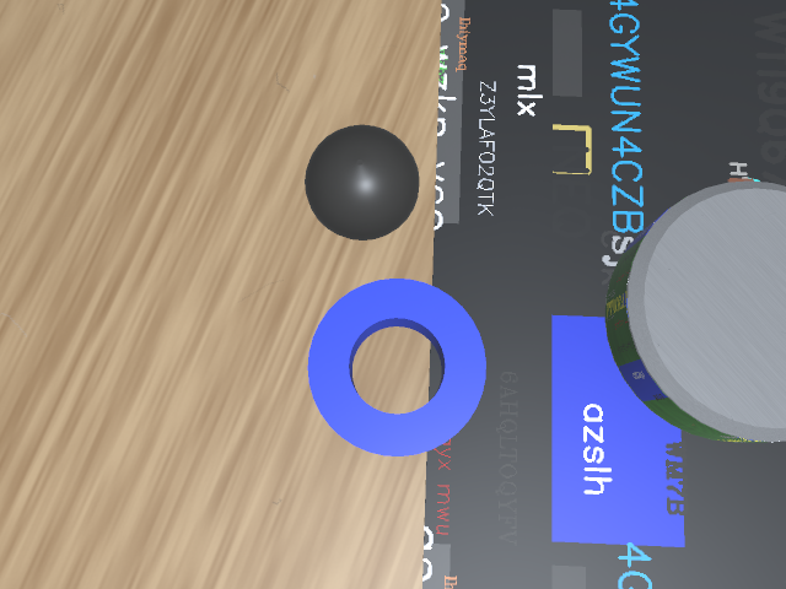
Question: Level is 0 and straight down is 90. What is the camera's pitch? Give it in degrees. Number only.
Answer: 79

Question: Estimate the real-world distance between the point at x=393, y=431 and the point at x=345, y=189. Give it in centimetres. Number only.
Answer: 8

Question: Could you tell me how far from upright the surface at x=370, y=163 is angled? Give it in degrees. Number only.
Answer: 81

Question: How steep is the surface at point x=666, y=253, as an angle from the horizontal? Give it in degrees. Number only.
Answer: 0

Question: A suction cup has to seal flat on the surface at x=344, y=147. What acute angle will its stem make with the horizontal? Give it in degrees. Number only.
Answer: 67

